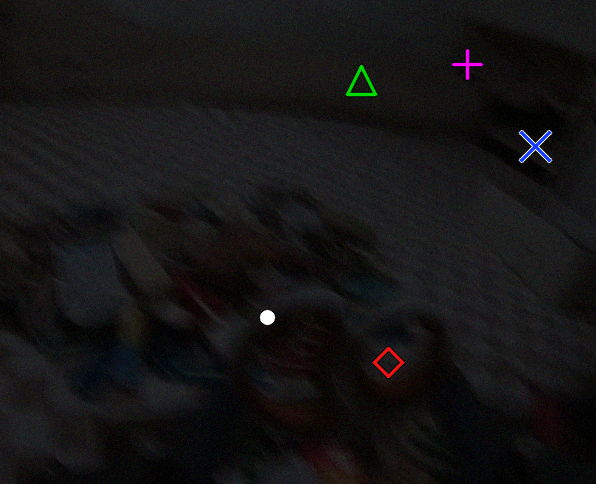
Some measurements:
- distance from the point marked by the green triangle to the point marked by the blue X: 0.83 m
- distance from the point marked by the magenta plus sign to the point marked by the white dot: 2.01 m
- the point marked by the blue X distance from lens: 1.41 m
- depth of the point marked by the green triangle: 1.29 m
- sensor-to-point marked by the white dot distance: 0.09 m
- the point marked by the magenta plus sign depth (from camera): 1.66 m
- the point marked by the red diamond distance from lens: 0.37 m
